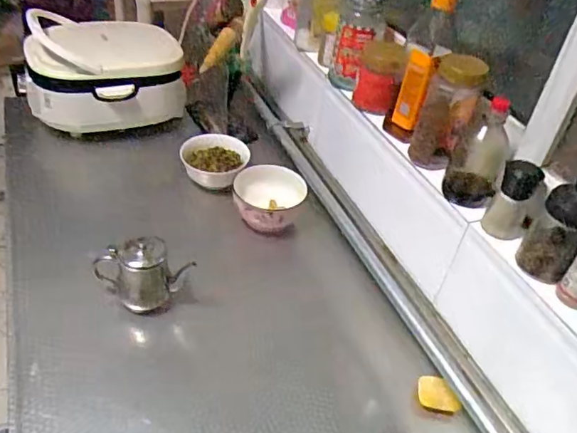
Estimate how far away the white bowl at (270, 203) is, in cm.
97.3
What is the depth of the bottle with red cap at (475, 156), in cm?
71.3
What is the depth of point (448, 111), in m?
0.729
